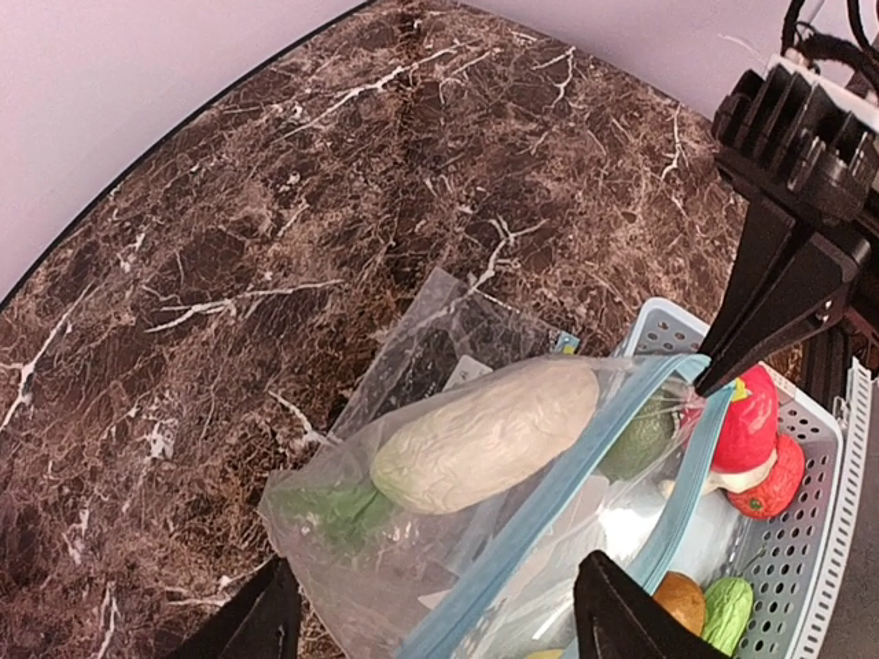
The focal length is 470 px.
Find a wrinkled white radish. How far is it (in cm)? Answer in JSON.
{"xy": [488, 433], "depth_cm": 21.9}
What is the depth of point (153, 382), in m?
0.323
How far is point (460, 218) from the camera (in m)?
0.413
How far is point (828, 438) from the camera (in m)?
0.267
